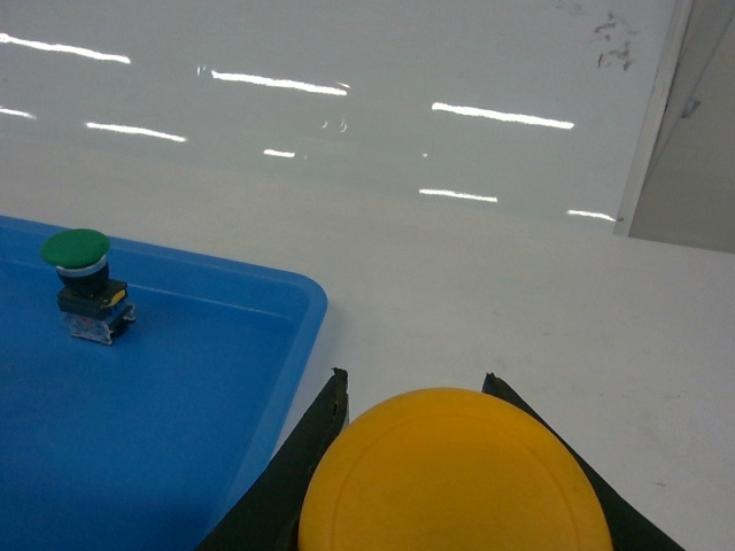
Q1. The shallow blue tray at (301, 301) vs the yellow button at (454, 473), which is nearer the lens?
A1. yellow button

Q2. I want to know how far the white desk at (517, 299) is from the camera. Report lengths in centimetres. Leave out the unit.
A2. 43.4

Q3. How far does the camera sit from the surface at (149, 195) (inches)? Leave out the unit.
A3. 19.9

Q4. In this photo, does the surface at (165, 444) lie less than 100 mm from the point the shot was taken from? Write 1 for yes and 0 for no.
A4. 0

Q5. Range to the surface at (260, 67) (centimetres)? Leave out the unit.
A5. 54.2

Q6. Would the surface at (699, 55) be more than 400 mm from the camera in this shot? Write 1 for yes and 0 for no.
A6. 1

